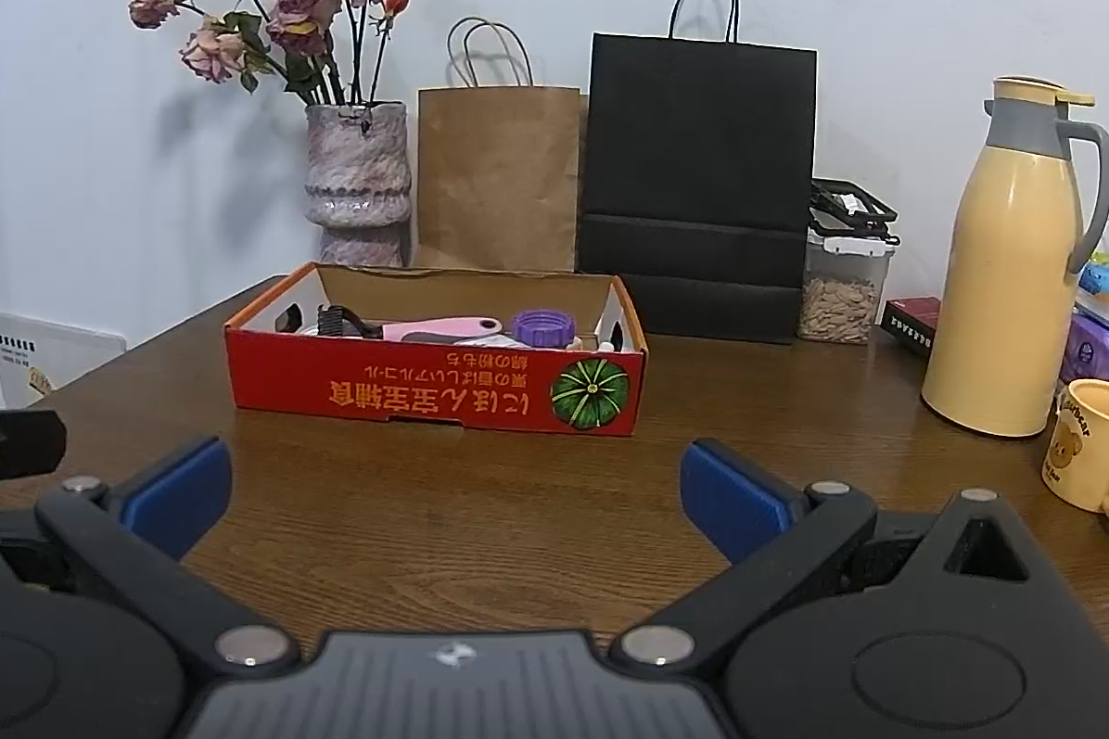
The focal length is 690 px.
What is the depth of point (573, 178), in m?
0.794
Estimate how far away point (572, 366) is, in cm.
50.0
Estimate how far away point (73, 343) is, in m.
1.156
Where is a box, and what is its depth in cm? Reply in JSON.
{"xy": [587, 390], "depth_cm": 50.5}
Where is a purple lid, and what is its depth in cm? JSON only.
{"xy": [541, 328], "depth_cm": 57.9}
